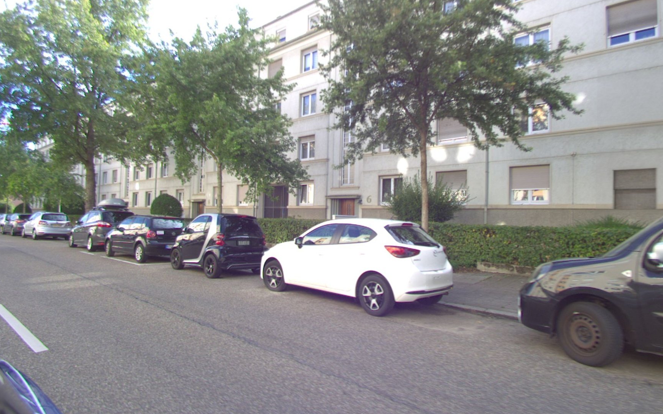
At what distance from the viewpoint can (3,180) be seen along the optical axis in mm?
44853

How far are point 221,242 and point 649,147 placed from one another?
605 inches

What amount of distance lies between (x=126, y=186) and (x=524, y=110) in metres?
48.3

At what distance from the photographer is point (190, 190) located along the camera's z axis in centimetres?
3610

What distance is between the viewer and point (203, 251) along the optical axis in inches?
367

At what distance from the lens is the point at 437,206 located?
577 inches

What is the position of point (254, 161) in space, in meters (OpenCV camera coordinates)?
(-3.94, -2.26, 19.50)

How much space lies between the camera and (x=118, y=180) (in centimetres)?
4808

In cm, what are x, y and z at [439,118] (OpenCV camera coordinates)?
(370, -294, 1295)

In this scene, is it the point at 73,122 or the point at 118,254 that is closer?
the point at 118,254

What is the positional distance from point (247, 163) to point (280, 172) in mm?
2165

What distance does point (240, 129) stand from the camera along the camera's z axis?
49.1 ft

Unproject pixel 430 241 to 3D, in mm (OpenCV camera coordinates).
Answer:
(1570, 536, 6003)

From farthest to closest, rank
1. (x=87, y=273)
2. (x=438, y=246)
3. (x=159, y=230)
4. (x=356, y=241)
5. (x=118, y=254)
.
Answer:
(x=118, y=254)
(x=159, y=230)
(x=87, y=273)
(x=356, y=241)
(x=438, y=246)

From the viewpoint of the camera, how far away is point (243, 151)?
59.2 feet

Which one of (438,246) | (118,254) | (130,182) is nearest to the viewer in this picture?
(438,246)

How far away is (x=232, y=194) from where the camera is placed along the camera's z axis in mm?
31196

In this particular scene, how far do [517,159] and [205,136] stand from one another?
1492 cm

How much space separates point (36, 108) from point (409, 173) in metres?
26.3

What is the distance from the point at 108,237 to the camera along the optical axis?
1328 cm

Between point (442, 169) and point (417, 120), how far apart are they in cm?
801

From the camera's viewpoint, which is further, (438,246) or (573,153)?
(573,153)

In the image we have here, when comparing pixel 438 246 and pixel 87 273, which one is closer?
pixel 438 246
